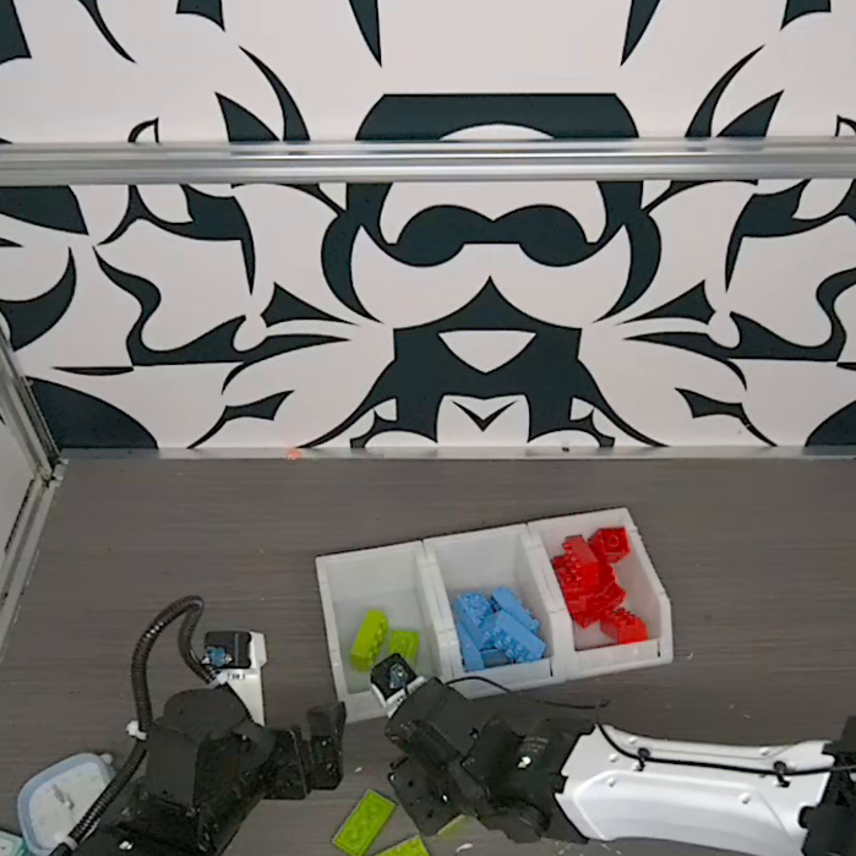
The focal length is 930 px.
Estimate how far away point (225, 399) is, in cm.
122.0
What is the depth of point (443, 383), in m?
1.19
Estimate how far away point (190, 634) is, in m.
0.69
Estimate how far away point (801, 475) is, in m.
1.25
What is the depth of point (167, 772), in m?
0.63
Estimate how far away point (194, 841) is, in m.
0.64
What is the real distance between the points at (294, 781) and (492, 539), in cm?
38.2
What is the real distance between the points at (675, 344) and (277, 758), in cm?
73.9
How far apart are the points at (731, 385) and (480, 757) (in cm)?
73.8
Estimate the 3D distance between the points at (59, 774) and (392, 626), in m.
0.38
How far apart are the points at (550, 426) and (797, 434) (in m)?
0.35
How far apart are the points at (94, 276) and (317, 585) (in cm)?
45.1
